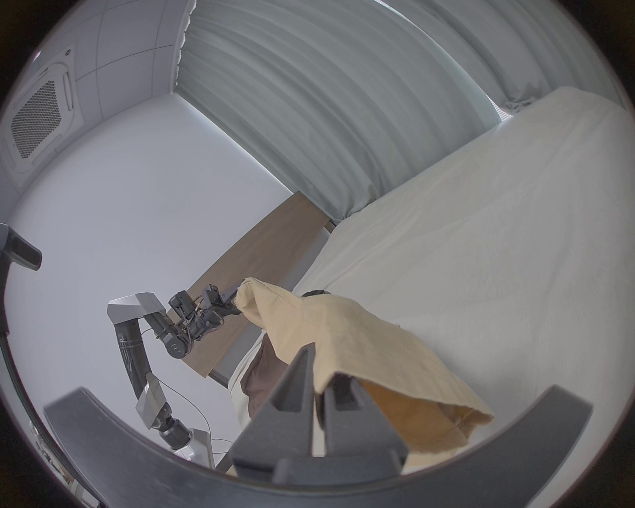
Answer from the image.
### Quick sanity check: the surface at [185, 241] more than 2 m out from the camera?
No.

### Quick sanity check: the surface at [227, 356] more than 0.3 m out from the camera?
Yes.

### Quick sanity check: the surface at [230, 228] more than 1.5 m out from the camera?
No.

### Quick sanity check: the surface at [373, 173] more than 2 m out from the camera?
No.

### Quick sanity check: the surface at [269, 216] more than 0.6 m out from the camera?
Yes.

